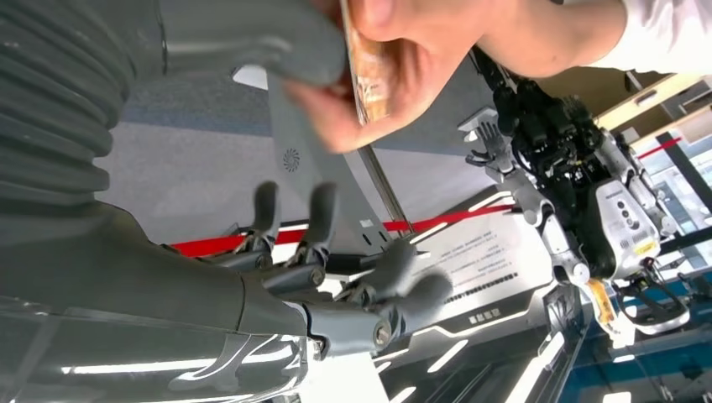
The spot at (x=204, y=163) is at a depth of 2.15 m.
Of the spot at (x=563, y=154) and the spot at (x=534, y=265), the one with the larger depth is the spot at (x=534, y=265).
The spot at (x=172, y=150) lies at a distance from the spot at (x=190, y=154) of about 0.11 m.
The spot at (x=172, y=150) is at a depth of 1.92 m.
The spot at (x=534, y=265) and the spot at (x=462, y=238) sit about 1.52 m from each other.
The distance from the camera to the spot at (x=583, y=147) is 1.67 m.
